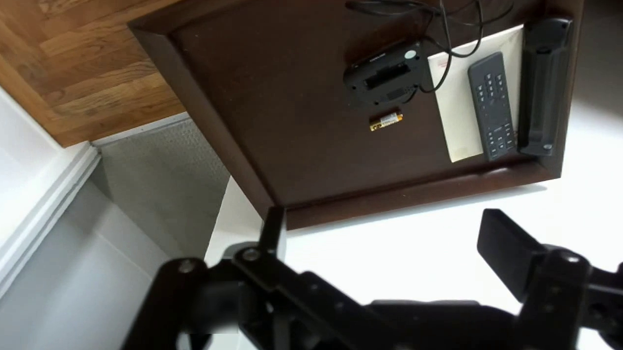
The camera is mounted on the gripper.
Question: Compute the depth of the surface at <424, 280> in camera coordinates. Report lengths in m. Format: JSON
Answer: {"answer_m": 0.556}

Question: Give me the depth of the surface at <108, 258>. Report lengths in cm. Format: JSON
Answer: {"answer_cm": 161.4}

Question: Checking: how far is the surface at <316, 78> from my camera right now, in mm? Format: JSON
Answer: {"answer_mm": 502}

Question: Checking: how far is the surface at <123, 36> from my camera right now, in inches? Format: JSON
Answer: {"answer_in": 46.6}

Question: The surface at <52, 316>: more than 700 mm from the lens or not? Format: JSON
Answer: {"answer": true}

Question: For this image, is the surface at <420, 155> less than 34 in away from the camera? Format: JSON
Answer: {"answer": true}

